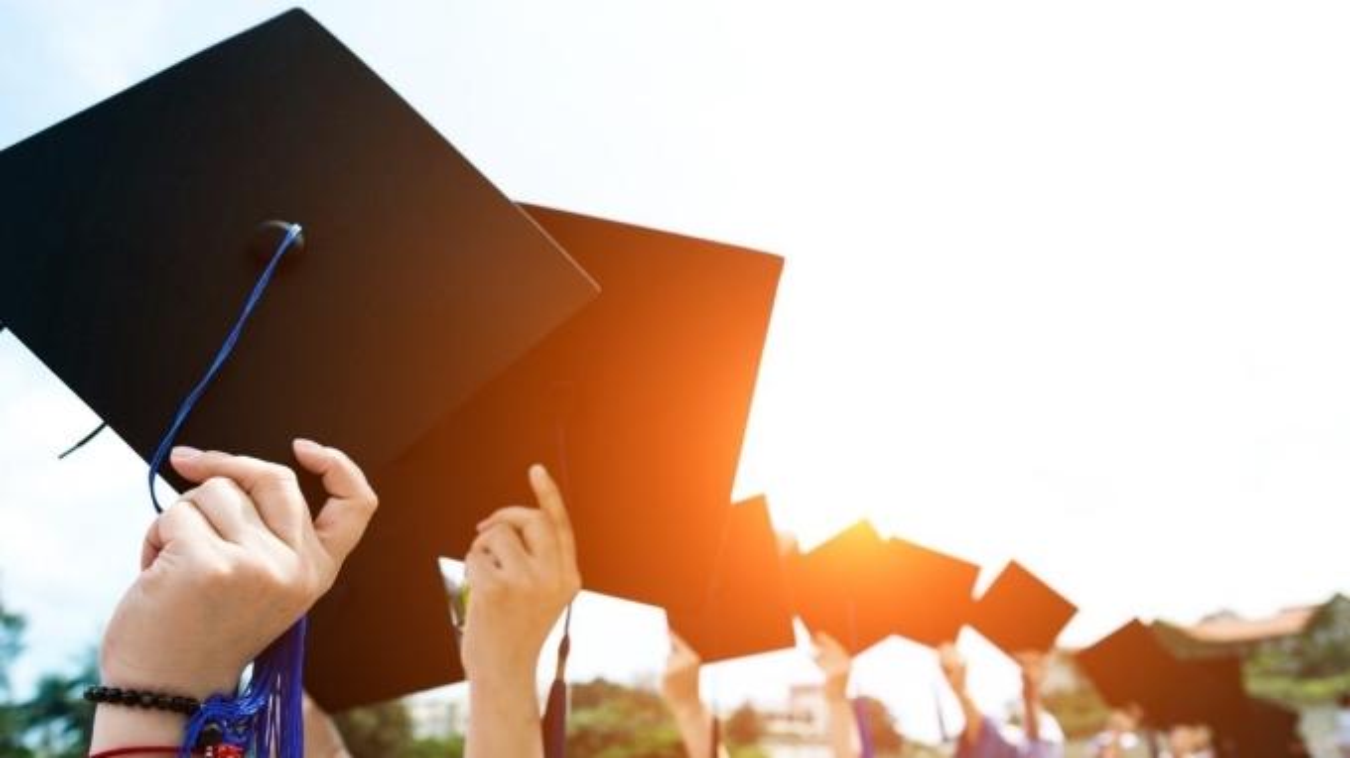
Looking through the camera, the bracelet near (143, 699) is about 513 mm away.
